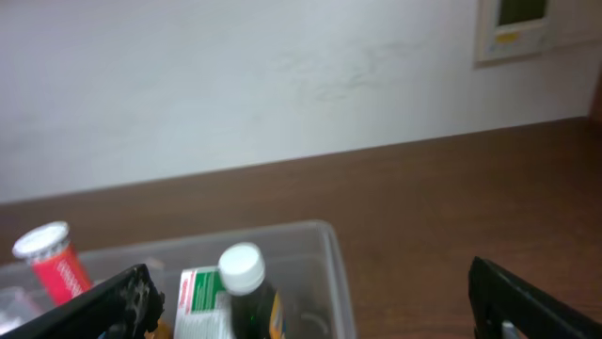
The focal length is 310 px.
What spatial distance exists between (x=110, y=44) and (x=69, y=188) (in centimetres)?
34.1

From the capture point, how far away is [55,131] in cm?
61.9

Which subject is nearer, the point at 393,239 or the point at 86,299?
the point at 86,299

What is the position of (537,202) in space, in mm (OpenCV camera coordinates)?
(314, 45, 396)

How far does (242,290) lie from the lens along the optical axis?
0.211 m

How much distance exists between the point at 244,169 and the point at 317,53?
27.4 cm

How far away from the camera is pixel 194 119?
617 mm

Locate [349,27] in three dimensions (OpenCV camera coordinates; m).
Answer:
(0.092, -0.253, 0.548)

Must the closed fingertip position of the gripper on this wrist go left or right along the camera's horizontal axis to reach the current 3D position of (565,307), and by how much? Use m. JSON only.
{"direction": "right", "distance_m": 0.056}

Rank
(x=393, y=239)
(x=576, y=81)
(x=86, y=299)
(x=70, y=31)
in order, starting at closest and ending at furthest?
(x=86, y=299), (x=393, y=239), (x=70, y=31), (x=576, y=81)

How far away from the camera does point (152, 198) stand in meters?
0.588

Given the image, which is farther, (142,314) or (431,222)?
(431,222)

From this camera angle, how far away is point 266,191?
1.768ft

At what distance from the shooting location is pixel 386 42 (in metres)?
0.559

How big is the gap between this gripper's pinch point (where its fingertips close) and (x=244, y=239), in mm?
195

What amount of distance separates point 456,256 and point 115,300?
1.145 feet

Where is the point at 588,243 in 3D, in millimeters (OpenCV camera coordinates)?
(310, 80, 324)

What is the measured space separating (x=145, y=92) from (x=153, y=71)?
47 millimetres

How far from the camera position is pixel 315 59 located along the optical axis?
1.880 ft

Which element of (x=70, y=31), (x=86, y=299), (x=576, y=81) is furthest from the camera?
(x=576, y=81)

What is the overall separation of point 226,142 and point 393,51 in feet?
1.229

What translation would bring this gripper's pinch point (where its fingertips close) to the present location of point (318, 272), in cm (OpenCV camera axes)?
(1.9, 6.2, 18.9)

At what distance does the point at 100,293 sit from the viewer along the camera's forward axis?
0.070 meters

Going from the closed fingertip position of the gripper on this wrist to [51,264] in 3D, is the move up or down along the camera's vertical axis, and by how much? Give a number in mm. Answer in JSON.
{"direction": "down", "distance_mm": 39}

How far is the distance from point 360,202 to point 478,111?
0.349 metres

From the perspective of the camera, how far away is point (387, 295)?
1.004ft

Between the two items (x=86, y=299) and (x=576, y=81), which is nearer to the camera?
(x=86, y=299)
